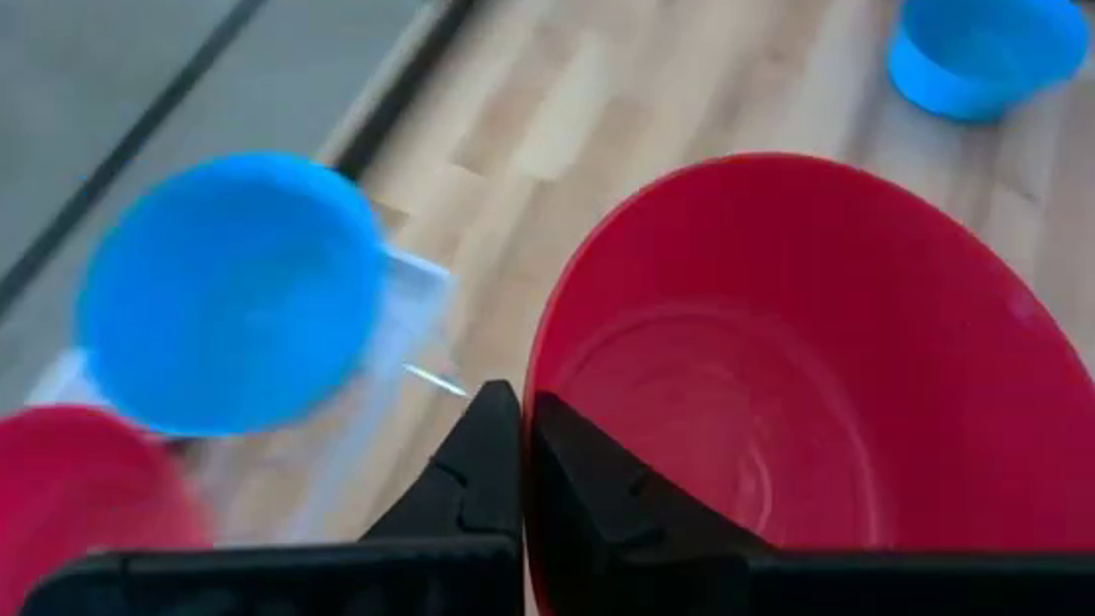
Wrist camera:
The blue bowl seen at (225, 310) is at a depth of 28.5 cm.
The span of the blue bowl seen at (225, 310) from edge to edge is 11.5 cm.
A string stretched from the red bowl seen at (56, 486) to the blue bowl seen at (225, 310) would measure 9.4 cm.
